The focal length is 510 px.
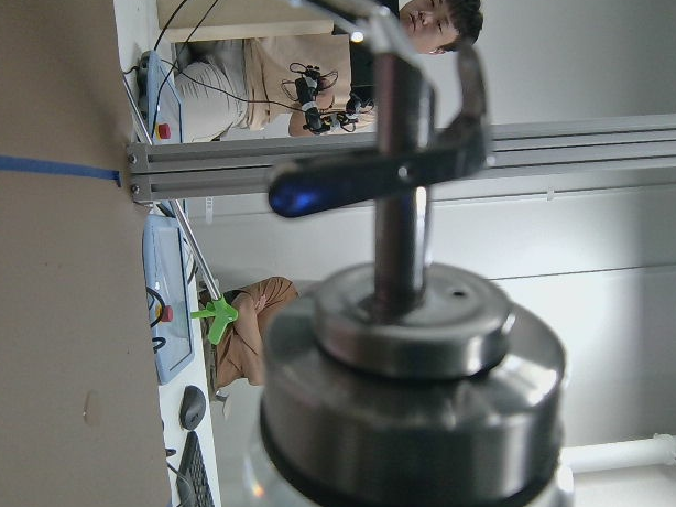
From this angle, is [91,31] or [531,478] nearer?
[531,478]

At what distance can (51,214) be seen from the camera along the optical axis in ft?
1.310

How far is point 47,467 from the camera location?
1.198ft

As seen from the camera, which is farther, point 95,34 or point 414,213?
point 95,34

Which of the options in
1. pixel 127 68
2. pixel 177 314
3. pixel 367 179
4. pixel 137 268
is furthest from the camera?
pixel 177 314

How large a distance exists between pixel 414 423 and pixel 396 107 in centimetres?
9.1

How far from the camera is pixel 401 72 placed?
0.491 feet

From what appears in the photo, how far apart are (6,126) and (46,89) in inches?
2.93

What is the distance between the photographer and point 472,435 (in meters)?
0.139

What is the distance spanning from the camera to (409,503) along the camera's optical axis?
139mm

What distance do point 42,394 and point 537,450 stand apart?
1.147 ft

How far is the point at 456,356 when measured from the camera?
14.7 centimetres

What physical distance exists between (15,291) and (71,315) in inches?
3.10

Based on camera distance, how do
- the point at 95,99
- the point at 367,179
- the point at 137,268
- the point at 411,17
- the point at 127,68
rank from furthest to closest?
the point at 411,17 > the point at 127,68 > the point at 137,268 > the point at 95,99 > the point at 367,179

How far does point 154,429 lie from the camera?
1.975ft

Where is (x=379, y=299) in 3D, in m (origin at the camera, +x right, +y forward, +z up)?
(0.014, 0.168, -0.015)

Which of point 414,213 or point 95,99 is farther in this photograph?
point 95,99

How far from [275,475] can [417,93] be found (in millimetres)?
125

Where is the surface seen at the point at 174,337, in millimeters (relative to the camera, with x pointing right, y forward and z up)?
(-307, 956, -158)

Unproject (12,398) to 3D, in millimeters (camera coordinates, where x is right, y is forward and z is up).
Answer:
(-212, 330, -94)

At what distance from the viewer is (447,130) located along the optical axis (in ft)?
0.577

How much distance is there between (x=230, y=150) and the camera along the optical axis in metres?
0.564

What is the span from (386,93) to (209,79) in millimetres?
1444
